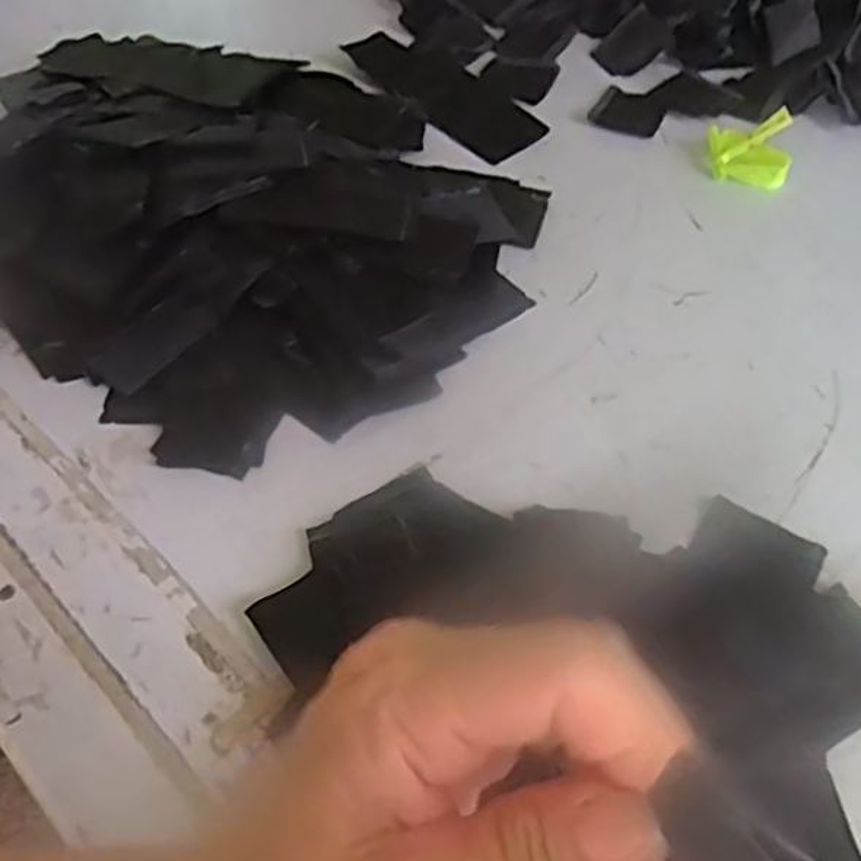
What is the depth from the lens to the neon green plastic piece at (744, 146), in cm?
57.7
